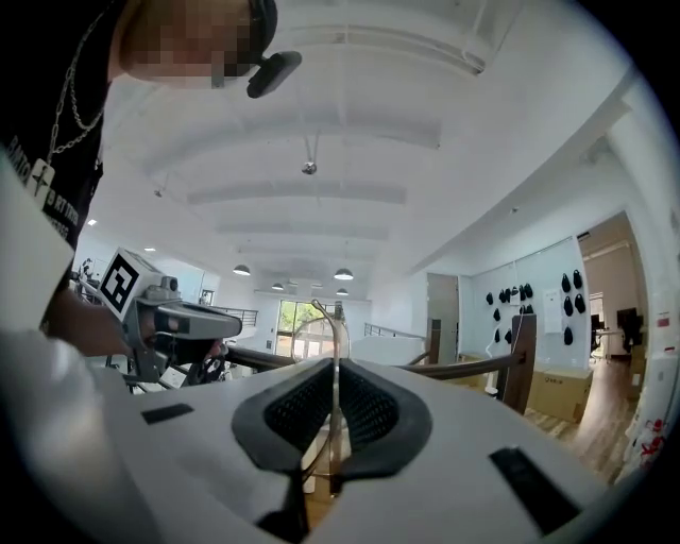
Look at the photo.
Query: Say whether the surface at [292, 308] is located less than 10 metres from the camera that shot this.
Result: yes
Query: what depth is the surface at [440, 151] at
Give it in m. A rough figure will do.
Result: 1.6
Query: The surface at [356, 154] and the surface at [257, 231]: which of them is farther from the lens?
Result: surface at [257, 231]
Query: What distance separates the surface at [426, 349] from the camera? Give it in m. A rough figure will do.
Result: 2.1
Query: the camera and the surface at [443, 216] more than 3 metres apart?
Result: no
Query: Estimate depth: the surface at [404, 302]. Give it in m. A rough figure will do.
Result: 3.4
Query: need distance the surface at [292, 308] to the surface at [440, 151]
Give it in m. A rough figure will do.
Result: 5.7
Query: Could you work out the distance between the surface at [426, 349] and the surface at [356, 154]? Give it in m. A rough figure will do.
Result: 3.2
